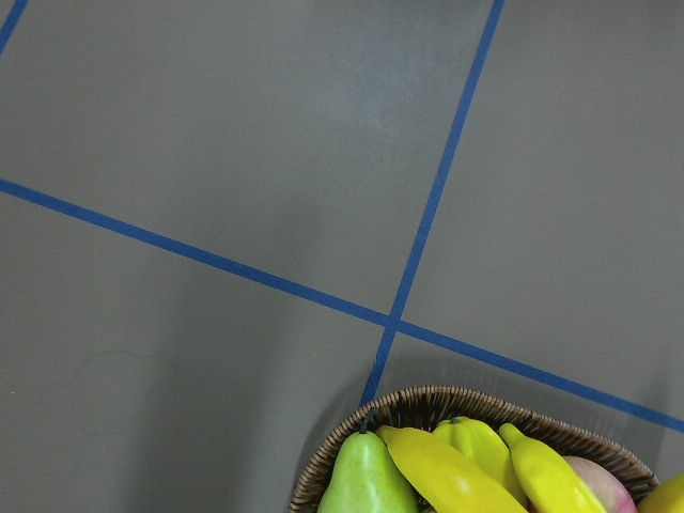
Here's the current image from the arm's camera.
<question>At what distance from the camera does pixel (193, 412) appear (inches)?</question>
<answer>15.7 in from the camera.</answer>
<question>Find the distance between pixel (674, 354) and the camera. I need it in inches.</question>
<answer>About 17.1 in.</answer>
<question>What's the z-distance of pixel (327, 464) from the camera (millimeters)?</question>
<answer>Roughly 367 mm.</answer>
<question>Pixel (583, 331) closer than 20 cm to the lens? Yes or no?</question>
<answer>no</answer>
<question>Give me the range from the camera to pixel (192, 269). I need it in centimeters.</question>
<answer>Somewhere near 41.2 cm.</answer>
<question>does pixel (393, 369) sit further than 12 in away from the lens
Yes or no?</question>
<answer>yes</answer>
